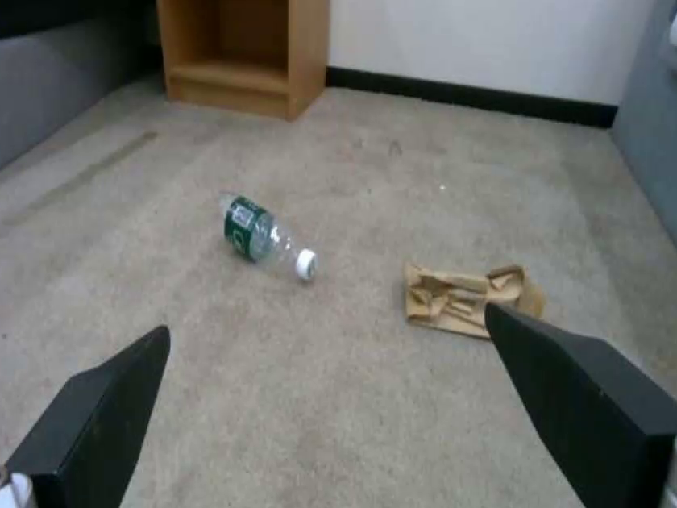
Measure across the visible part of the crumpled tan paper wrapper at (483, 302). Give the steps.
True size ≈ 17.3 cm
Edge pixels: (404, 302), (544, 302)
Size in the image = 544 − 404 = 140 px
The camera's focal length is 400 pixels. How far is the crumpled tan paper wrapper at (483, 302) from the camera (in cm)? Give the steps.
Distance = focal length × true size ÷ size in the image = 400 × 17.3 ÷ 140 = 49.4 cm
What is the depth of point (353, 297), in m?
0.567
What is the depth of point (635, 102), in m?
0.929
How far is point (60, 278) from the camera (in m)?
0.584
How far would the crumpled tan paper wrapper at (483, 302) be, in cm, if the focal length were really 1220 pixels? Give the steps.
Distance = focal length × true size ÷ size in the image = 1220 × 17.3 ÷ 140 = 150.8 cm
